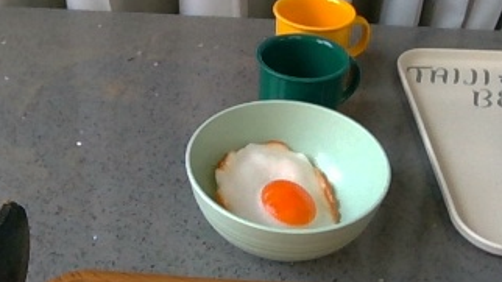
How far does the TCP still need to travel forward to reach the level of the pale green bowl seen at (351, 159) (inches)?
10.8 in in the pointing direction.
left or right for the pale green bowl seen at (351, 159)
My answer: right.
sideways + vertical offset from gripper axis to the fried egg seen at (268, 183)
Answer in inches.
To center the fried egg seen at (268, 183) on the tool axis, the gripper moves 1.0 in right and 7.6 in down.
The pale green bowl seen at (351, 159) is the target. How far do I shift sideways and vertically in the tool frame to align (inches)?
The gripper should go 3.3 in right and 7.3 in down.
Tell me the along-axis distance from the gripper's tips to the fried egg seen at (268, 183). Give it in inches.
It's 10.2 in.
